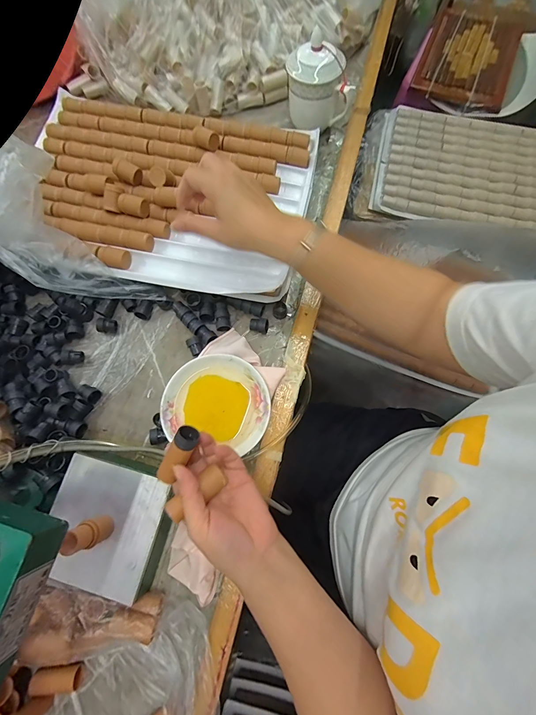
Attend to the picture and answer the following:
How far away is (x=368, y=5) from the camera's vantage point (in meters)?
0.556

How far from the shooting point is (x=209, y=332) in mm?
427

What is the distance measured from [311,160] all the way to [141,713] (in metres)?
0.726

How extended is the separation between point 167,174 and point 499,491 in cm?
49.9

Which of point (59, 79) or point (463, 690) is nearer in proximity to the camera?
point (463, 690)

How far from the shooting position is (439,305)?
31.8 centimetres

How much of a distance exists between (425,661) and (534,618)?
0.072 meters

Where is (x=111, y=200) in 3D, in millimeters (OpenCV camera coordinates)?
(-215, -216, 422)

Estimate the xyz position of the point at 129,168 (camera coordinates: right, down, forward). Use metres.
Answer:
(-0.198, -0.270, 0.438)

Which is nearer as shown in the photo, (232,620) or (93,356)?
(232,620)

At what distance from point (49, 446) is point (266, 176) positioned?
46.0 centimetres

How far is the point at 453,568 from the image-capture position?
0.645ft

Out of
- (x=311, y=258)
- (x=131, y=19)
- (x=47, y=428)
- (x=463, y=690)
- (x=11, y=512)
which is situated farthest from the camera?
(x=131, y=19)

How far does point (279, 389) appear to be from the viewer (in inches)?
15.53

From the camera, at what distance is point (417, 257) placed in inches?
23.06

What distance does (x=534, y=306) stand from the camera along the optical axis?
0.233 meters

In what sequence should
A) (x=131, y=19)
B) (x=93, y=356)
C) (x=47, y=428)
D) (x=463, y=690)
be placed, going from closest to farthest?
(x=463, y=690), (x=47, y=428), (x=93, y=356), (x=131, y=19)

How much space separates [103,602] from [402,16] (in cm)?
178.7

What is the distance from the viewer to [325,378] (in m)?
0.767

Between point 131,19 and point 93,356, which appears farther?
point 131,19

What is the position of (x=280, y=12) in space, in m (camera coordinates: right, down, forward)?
(0.021, -0.588, 0.524)

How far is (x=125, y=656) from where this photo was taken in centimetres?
33.7

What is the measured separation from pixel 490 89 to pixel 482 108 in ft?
0.167
